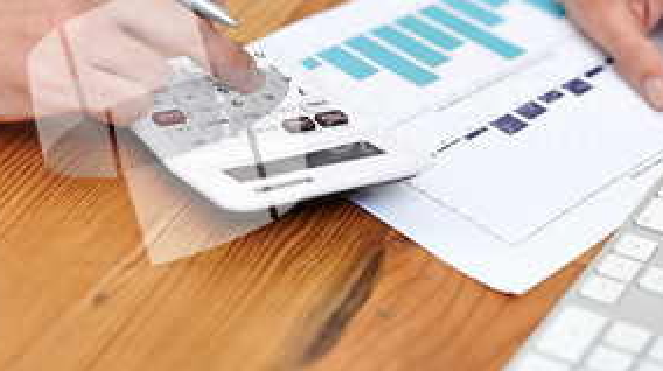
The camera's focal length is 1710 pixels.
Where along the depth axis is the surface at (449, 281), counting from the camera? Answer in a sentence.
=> The surface at (449, 281) appears at a camera distance of 69.0 centimeters.
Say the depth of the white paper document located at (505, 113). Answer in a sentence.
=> From the viewpoint of this photo, the white paper document located at (505, 113) is 78.0 centimeters away.
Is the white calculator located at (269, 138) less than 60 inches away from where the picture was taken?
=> Yes
